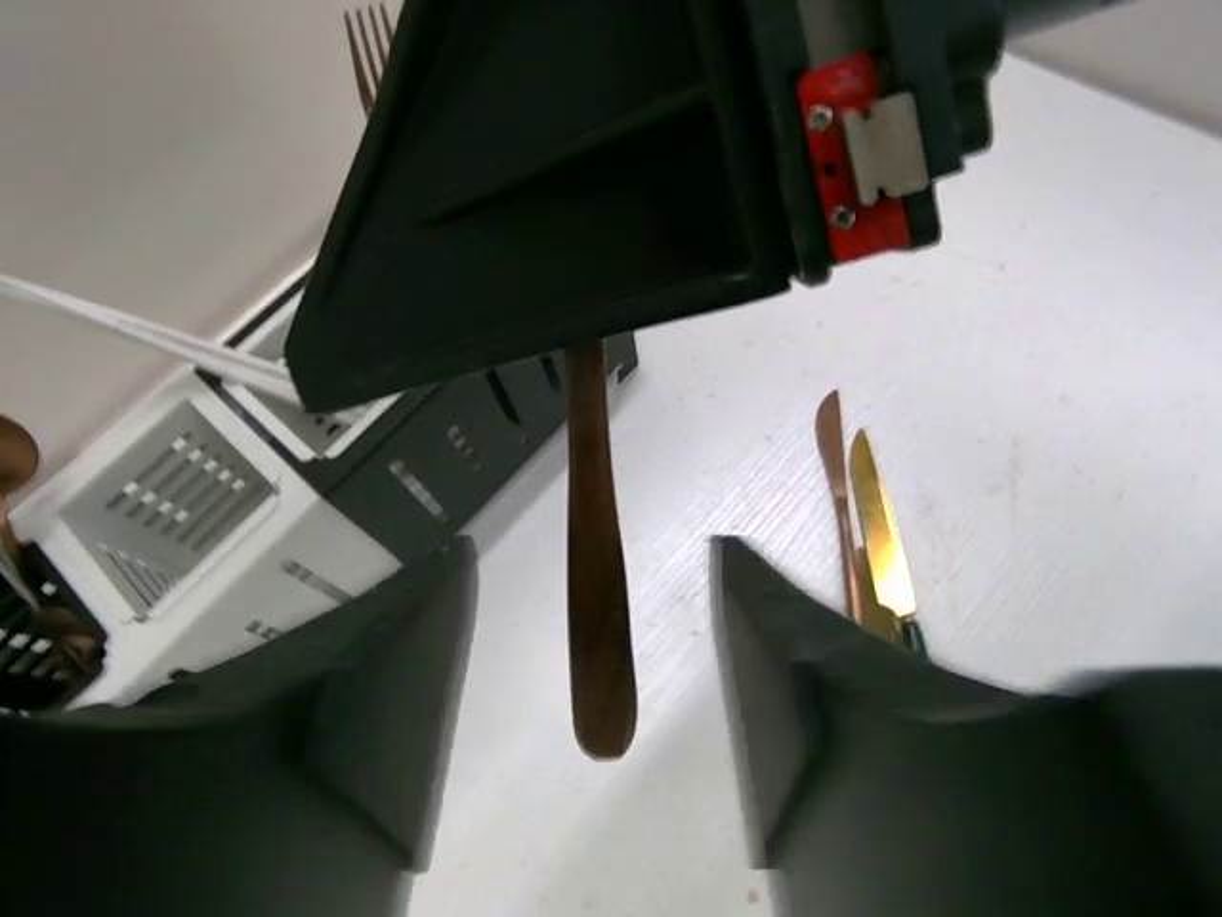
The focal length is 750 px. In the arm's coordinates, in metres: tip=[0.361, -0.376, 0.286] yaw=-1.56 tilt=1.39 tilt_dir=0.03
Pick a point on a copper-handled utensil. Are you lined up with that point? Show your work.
Copper-handled utensil: at (594, 574)
Spot straight below the gripper: (587, 550)
Error right in the picture: about 0.004 m
Error up in the picture: about -0.011 m
Picture right, in the arm's axes = (cos(yaw), sin(yaw)) = (cos(-1.56), sin(-1.56)) = (0.011, -1.000)
Picture up, in the arm's axes = (-sin(yaw), cos(yaw)) = (1.000, 0.011)
Move = error right * picture right + error up * picture up = 0.004 * (0.011, -1.000) + (-0.011) * (1.000, 0.011) = (-0.011, -0.004) m
New position = tip + move = (0.361, -0.376) + (-0.011, -0.004) = (0.350, -0.380) m
Distance to move = sqrt((-0.011)^2 + (-0.004)^2) = 0.012 m
Lined up (within 0.02 m)? 0.012 < 0.02, so yes
